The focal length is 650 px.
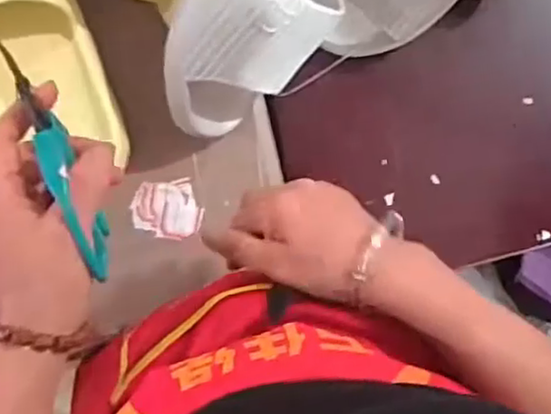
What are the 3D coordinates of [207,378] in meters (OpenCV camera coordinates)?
(-0.030, 0.077, 0.311)

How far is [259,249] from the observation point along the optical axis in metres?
0.389

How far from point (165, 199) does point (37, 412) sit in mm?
219

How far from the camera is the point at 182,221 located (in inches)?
21.20

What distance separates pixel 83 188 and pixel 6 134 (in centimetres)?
4.9

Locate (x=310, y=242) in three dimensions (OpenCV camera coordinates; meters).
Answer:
(0.021, 0.019, 0.376)

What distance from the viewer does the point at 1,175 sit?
0.340 meters

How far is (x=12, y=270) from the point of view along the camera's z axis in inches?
13.34

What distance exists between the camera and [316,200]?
0.399 m

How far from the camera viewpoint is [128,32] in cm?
57.7

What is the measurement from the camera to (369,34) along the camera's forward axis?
1.707ft

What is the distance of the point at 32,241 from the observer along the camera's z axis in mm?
340

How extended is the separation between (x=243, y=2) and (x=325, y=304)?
0.197m

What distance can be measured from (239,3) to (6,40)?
17.9 centimetres

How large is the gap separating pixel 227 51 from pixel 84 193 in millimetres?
150

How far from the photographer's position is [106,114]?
48.8 cm

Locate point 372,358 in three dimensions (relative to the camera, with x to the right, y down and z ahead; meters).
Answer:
(0.050, 0.074, 0.326)
